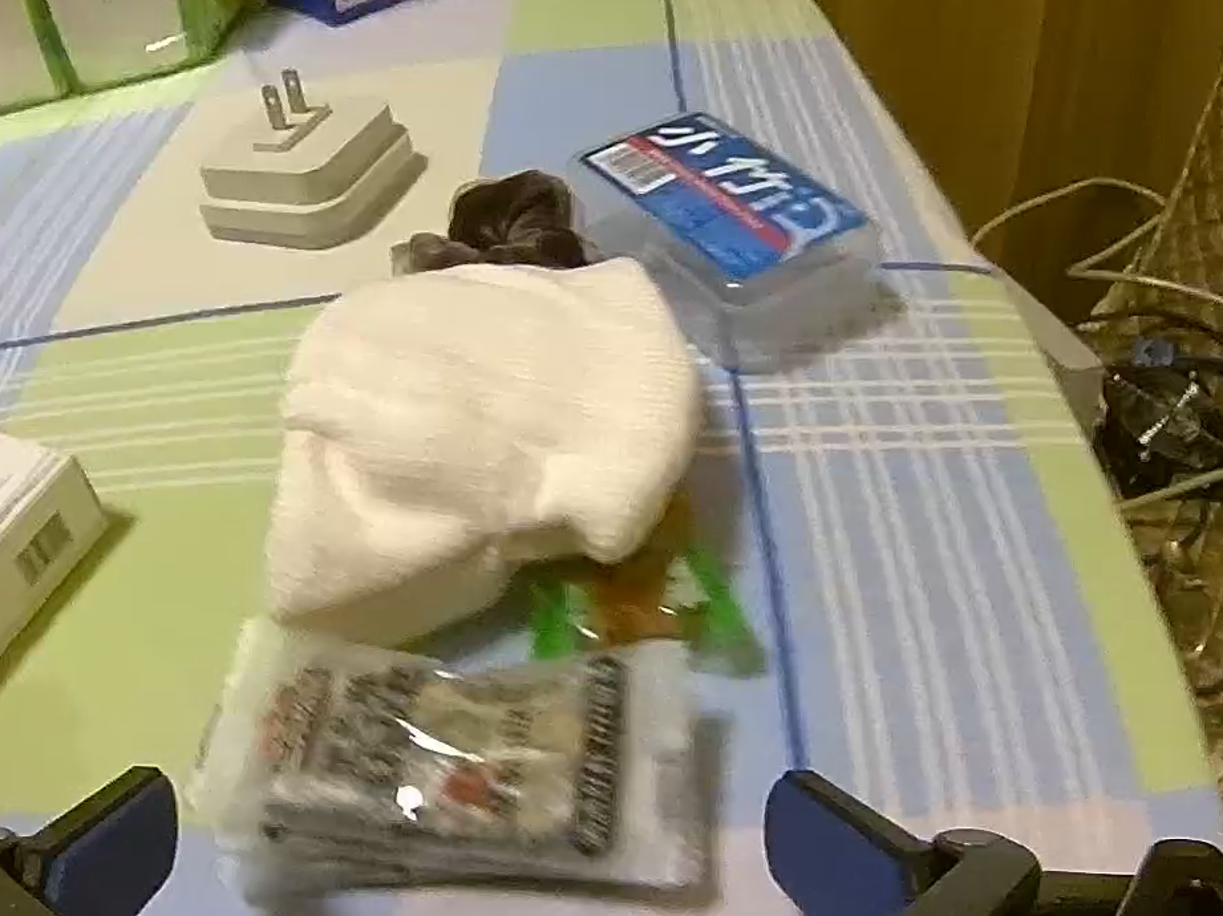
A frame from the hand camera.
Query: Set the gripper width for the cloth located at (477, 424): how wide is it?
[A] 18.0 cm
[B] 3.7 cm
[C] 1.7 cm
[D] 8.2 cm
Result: D
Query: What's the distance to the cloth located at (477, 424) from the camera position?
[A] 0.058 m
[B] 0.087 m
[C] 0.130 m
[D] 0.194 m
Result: D
